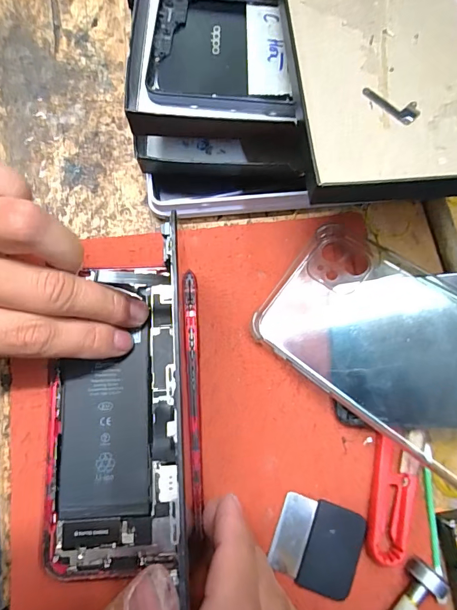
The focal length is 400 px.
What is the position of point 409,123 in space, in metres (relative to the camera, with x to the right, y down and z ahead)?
(0.083, -0.083, 0.184)

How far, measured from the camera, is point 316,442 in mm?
209

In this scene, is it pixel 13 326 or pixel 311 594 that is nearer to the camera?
pixel 13 326

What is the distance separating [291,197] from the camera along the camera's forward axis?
0.228 m

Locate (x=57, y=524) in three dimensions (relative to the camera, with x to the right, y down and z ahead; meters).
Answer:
(-0.082, 0.105, 0.191)

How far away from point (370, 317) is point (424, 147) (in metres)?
0.084

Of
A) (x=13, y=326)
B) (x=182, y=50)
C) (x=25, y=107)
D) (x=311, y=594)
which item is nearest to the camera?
(x=13, y=326)

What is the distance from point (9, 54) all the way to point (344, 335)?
26.7cm

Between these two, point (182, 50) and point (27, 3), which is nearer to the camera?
point (182, 50)

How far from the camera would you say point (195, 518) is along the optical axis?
19.1cm

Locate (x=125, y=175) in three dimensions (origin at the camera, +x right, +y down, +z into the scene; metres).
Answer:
(-0.062, -0.078, 0.241)

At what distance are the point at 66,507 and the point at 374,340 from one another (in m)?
0.173

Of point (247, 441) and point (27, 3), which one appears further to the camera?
point (27, 3)

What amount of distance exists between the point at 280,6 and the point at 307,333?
178 mm

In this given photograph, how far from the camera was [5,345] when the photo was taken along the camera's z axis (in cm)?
16.9

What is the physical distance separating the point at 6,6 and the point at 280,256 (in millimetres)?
243

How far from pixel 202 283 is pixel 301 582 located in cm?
15.7

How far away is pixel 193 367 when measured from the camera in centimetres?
20.9

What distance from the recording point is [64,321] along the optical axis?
181 millimetres

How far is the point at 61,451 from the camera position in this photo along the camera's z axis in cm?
19.9

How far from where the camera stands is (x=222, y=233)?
0.231m

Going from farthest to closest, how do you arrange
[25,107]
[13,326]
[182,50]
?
1. [25,107]
2. [182,50]
3. [13,326]

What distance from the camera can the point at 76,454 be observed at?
0.199 m
